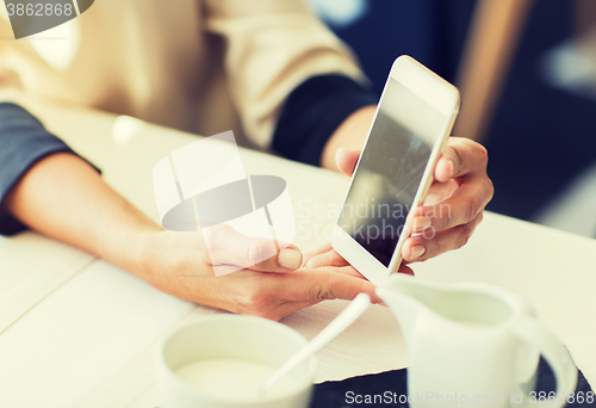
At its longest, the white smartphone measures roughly fourteen centimetres.
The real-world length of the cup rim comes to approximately eight centimetres.
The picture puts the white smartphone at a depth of fifty-four centimetres.
